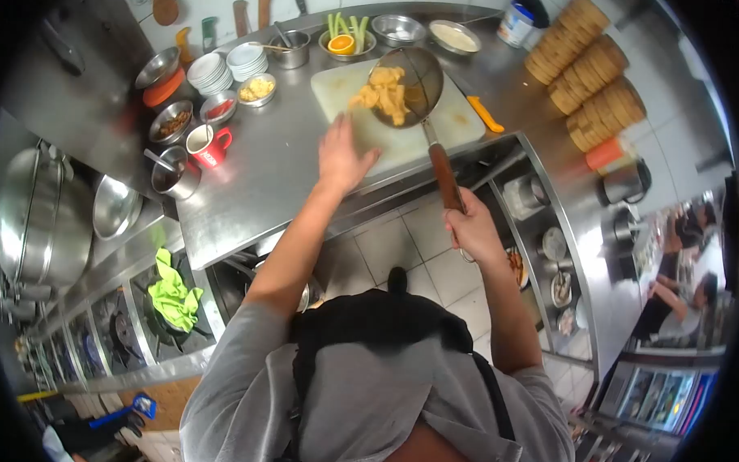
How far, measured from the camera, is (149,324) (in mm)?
527

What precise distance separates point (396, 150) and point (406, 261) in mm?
920

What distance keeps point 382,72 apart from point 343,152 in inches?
9.46

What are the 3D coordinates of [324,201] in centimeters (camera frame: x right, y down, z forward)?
(-7.3, -4.9, 40.7)

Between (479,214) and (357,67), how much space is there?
50.4 centimetres

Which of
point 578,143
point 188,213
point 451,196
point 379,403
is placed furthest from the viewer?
point 578,143

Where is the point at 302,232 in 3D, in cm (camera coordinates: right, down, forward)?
(-10.4, 0.2, 37.6)

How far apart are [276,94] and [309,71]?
0.159 meters

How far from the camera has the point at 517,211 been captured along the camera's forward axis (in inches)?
36.07

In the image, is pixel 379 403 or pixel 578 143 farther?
pixel 578 143

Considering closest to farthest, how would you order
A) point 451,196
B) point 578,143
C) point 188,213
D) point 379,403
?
point 379,403
point 451,196
point 188,213
point 578,143

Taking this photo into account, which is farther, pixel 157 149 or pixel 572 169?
pixel 572 169

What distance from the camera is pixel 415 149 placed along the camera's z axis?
532mm

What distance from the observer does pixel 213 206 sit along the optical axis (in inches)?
20.10

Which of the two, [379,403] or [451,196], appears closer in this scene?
[379,403]

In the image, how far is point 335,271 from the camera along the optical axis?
136.4cm

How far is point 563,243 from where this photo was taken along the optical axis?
2.758 ft

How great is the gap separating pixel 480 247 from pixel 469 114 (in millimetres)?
427

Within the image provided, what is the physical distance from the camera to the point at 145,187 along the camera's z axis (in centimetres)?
40.4

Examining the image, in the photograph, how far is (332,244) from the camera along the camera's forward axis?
140.4cm

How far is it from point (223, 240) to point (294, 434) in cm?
46.8

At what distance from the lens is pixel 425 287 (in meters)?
1.340

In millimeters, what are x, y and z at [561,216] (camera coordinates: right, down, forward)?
(635, -50, 642)
